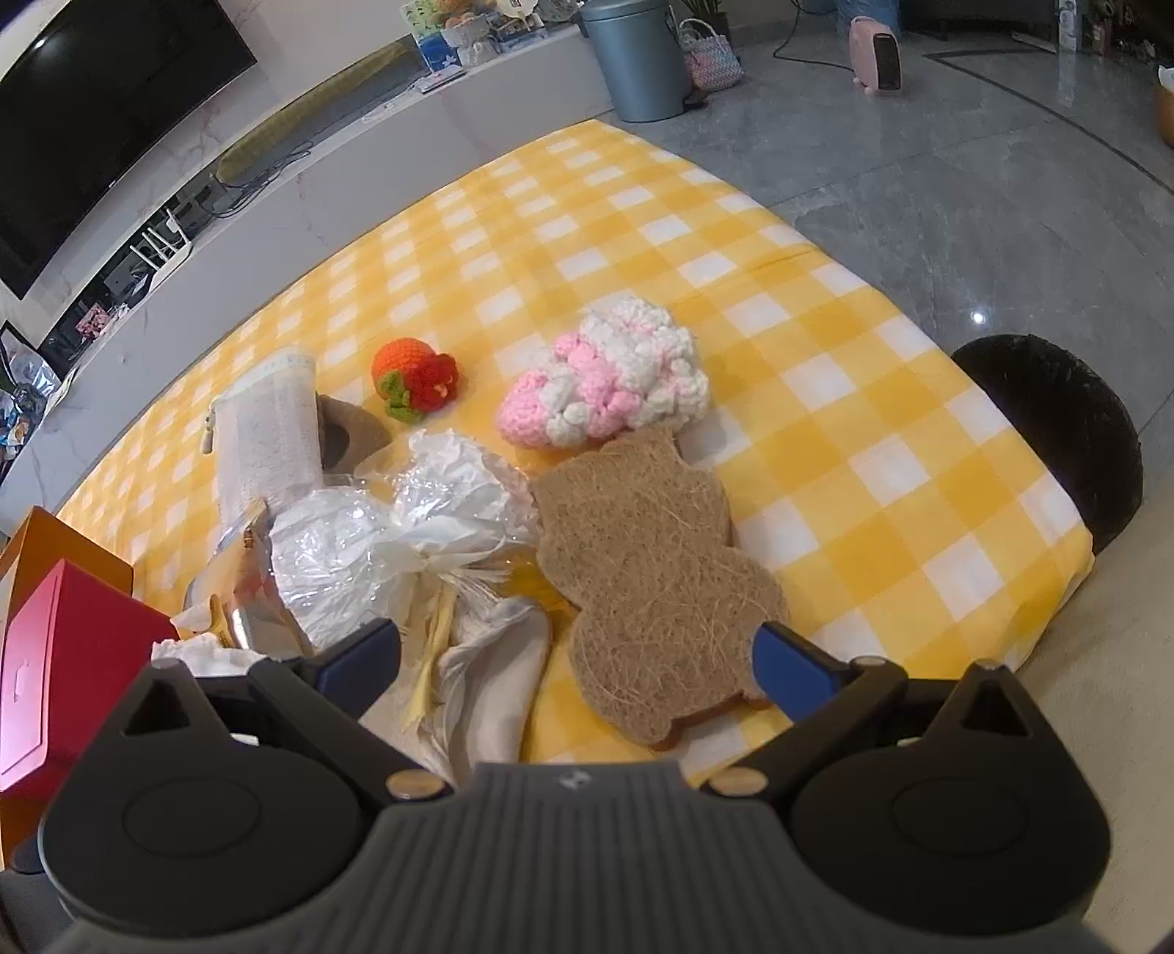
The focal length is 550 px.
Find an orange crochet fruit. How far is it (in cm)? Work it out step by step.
Position in the image: (414, 378)
Endpoints: (377, 395), (451, 356)
Span in the image = sqrt((451 - 377)^2 + (395 - 356)^2) = 84 px
Physical span ≈ 4.9 cm
Distance = focal length * physical span / span in the image = 550 * 4.9 / 84 = 32.1 cm
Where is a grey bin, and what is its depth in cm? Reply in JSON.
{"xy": [635, 58], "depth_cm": 112.7}
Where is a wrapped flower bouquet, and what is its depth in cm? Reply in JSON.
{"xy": [412, 528], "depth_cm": 21.0}
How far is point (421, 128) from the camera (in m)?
1.269
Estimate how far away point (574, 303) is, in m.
0.321
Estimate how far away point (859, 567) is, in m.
0.197
